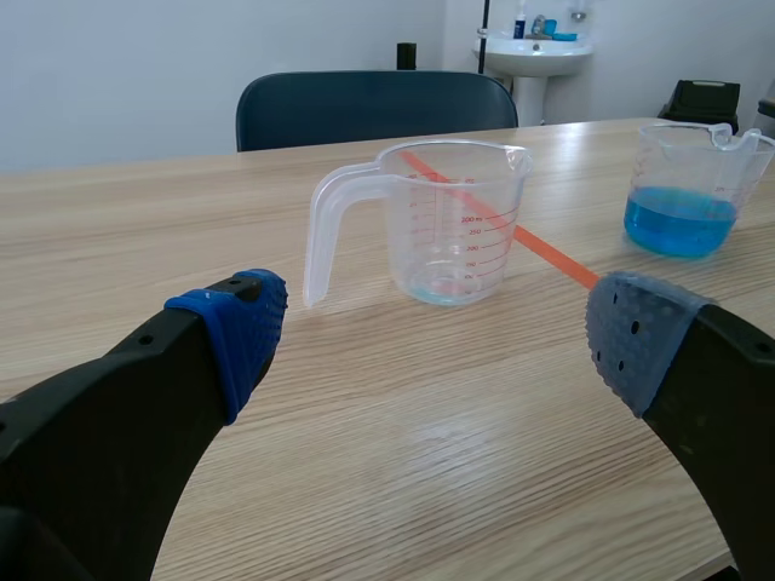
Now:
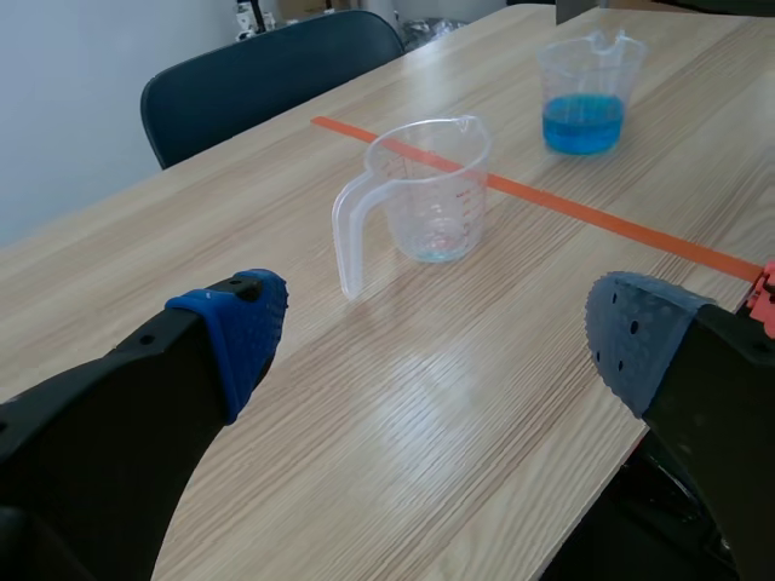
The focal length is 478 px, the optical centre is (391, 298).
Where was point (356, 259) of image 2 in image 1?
[327, 259]
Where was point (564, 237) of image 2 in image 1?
hidden
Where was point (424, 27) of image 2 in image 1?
hidden
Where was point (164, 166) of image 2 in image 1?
[239, 149]
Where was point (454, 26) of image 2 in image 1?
hidden
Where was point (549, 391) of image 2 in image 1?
[475, 502]
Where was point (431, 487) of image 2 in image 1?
[239, 560]
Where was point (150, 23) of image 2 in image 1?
[320, 65]
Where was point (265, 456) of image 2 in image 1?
hidden
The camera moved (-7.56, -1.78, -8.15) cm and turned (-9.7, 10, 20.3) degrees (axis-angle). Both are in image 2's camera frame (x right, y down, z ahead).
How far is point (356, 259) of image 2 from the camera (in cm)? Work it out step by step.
Match in image 1: (327, 259)
Lens distortion: small
With the camera's turn undone = (327, 259) rotated by (9.7, -10, -20.3) degrees = (213, 216)
Disparity in x = 213 - 356 = -143 px
Pixels from centre = 213 - 391 = -178 px
Depth = (focal length * move right - pixels from centre * move ahead) / disparity = (478 * (-7.56) - (-178) * (-8.15)) / (-143) = (-3613.68 - 1450.7) / (-143) = -5064.38 / (-143) = 35.4 cm
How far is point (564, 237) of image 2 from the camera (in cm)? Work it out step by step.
Match in image 1: hidden, so can't triangulate
Estimated depth ≈ 39.0 cm
